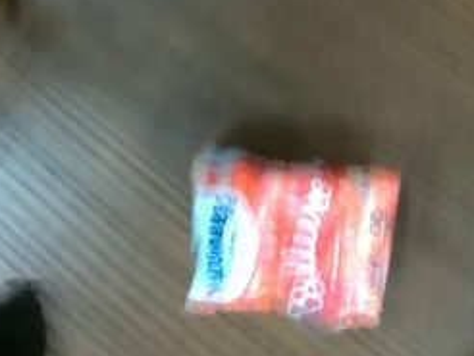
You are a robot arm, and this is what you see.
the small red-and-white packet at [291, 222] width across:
0.070m
